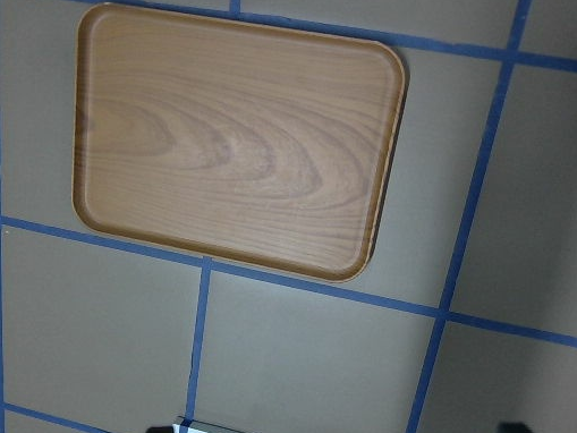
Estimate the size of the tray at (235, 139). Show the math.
True span ≈ 30.9 cm
Edges: (76, 120), (388, 166)
Span in the image = √((388 − 76)² + (166 − 120)²) = 315 px
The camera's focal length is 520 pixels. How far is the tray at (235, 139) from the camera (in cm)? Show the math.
Distance from the camera = focal length × true span ÷ span in the image = 520 × 30.9 ÷ 315 = 51.0 cm
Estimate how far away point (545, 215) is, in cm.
46.4
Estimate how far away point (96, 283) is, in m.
0.57
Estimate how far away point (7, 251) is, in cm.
58.0
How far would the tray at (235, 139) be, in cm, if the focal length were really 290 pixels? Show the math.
Distance from the camera = focal length × true span ÷ span in the image = 290 × 30.9 ÷ 315 = 28.4 cm
